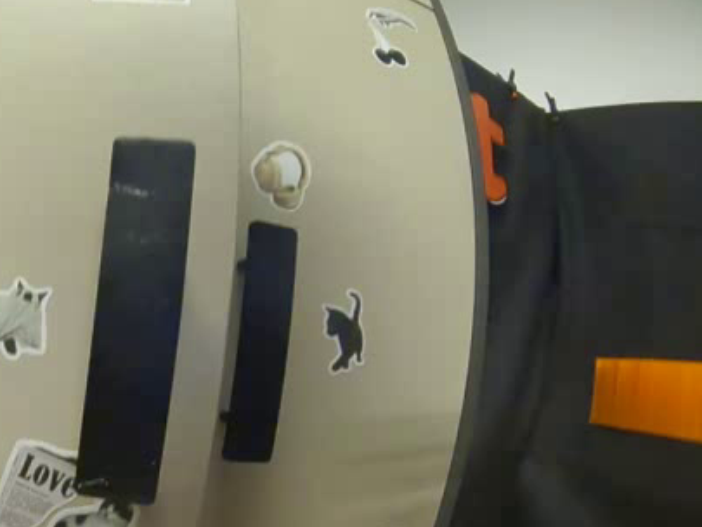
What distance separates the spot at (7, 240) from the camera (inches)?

7.6 inches

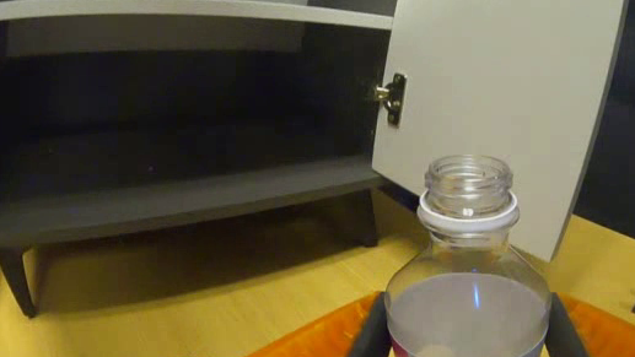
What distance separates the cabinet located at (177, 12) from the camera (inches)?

10.8 inches

